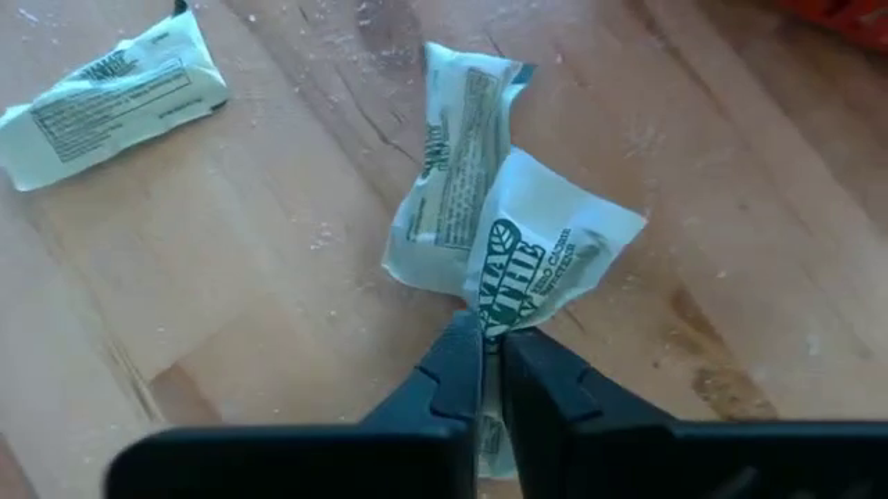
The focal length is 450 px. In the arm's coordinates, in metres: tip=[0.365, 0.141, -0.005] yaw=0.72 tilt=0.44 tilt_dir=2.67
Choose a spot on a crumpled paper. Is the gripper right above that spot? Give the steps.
Crumpled paper: pixel (484, 228)
Where the gripper would land: (496, 323)
Error right in the image ≈ -0.002 m
Error up in the image ≈ 0.024 m
Image right, in the arm's axes = (cos(yaw), sin(yaw)) = (cos(0.72), sin(0.72)) = (0.752, 0.659)
Image up, in the arm's axes = (-sin(yaw), cos(yaw)) = (-0.659, 0.752)
Move = error right × image right + error up × image up = -0.002 × (0.752, 0.659) + 0.024 × (-0.659, 0.752) = (-0.017, 0.017) m
Target = tip + move = (0.365, 0.141) + (-0.017, 0.017) = (0.348, 0.158) m
Length of the move = √((-0.017)² + 0.017²) = 0.024 m
Lined up (within 0.02 m)? 0.024 ≥ 0.02, so no
